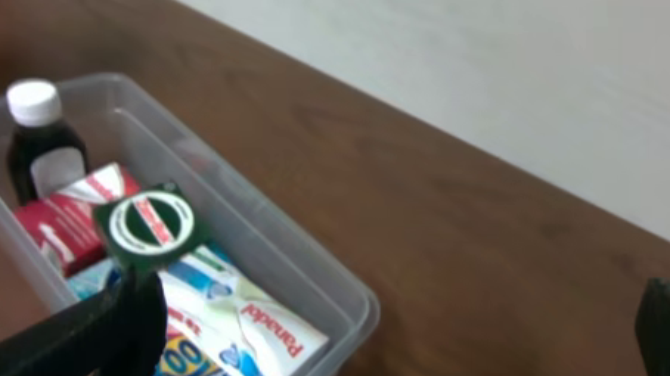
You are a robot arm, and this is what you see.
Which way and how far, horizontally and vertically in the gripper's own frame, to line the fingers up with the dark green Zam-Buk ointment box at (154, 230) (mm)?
Left: 182 millimetres and down: 135 millimetres.
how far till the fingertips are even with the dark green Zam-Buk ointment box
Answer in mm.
218 millimetres.
